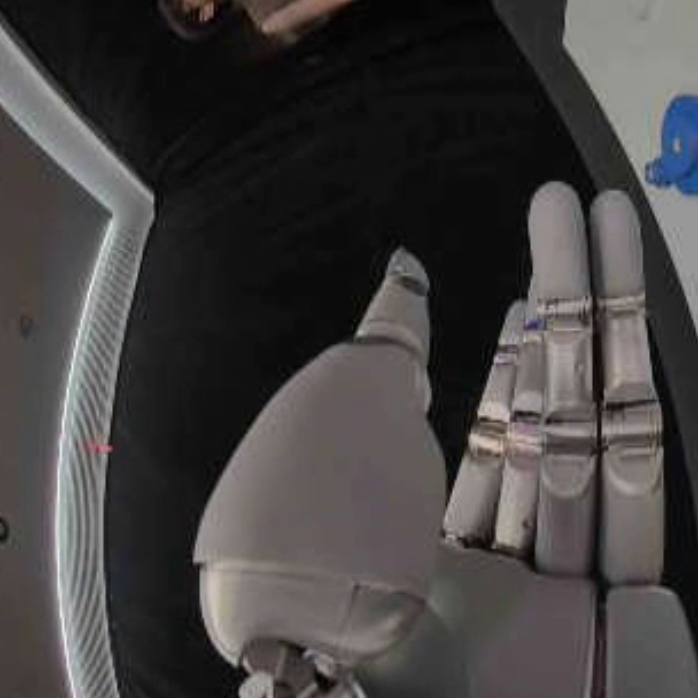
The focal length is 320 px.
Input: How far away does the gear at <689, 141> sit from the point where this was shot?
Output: 0.092 m
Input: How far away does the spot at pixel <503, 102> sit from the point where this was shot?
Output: 0.846 m
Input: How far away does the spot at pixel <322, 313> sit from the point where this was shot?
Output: 0.904 m
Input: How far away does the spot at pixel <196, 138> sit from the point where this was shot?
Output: 1.491 m
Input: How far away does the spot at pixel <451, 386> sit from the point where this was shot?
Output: 0.682 m
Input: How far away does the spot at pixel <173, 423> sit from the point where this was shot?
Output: 1.086 m
